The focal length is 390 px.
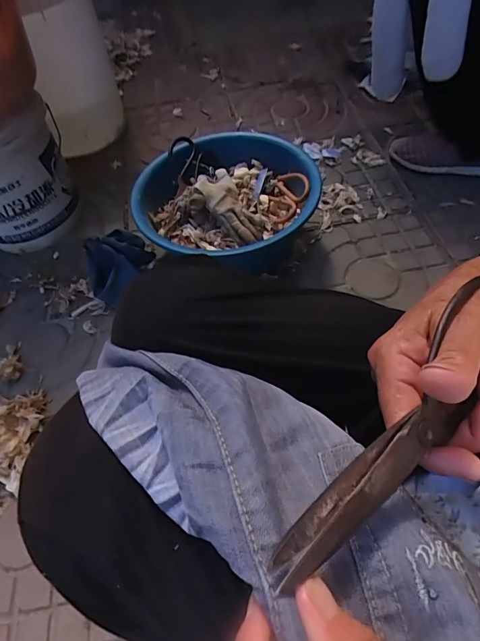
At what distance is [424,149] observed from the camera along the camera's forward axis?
773mm

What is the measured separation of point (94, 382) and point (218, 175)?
0.64 meters

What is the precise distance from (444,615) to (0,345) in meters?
0.76

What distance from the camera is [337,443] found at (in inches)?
8.54

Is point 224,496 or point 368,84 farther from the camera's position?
point 368,84

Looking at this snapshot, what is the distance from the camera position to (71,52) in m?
0.83

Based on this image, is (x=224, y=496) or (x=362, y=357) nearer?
(x=224, y=496)

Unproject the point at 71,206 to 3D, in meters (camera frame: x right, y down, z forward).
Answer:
(-0.350, -0.236, 0.819)

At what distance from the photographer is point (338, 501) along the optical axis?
157 mm

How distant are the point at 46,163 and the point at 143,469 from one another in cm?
72.5

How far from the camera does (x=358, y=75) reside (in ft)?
2.98

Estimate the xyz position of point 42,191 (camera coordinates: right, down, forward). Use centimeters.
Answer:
(-38.1, -24.7, 75.9)

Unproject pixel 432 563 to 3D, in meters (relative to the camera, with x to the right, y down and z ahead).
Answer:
(0.080, 0.101, 0.164)

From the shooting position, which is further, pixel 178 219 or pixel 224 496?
pixel 178 219

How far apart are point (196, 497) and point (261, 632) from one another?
5.1 centimetres

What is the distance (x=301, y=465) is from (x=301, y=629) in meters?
0.07

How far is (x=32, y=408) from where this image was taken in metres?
0.63

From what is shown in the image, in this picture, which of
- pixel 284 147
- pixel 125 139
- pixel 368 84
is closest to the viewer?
pixel 284 147

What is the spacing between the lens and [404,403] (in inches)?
8.03

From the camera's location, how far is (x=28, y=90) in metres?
0.67

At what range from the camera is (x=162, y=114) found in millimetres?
1028

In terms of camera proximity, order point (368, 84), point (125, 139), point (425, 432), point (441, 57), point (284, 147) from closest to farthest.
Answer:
point (425, 432), point (441, 57), point (284, 147), point (368, 84), point (125, 139)

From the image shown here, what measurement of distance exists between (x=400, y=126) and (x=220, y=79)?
1.725ft
